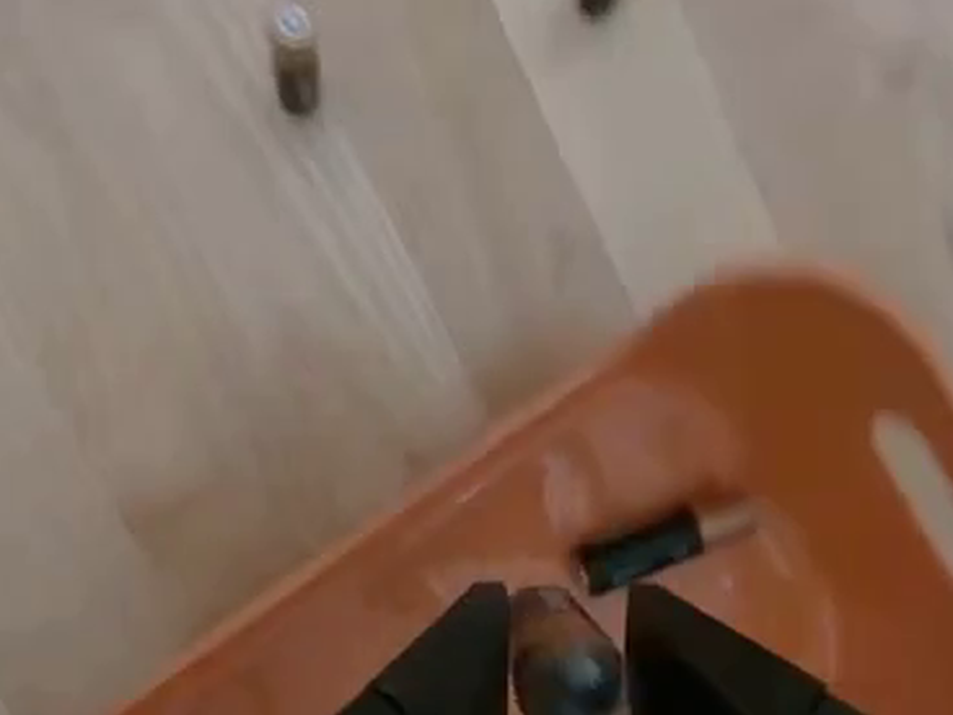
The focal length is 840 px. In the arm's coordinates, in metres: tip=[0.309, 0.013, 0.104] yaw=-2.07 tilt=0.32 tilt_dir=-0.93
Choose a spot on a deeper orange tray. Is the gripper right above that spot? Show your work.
Deeper orange tray: pixel (951, 591)
Spot straight below the gripper: (480, 510)
Gap right in the picture ≈ 0.100 m
Gap up in the picture ≈ -0.014 m
Picture right, in the arm's axes = (cos(yaw), sin(yaw)) = (cos(-2.07), sin(-2.07)) = (-0.479, -0.878)
Picture up, in the arm's axes = (-sin(yaw), cos(yaw)) = (0.878, -0.479)
Move = gap right × picture right + gap up × picture up = 0.100 × (-0.479, -0.878) + (-0.014) × (0.878, -0.479) = (-0.060, -0.081) m
Target = tip + move = (0.309, 0.013) + (-0.060, -0.081) = (0.249, -0.068) m
Length of the move = √((-0.060)² + (-0.081)²) = 0.101 m
Lined up (within 0.02 m)? 0.101 ≥ 0.02, so no
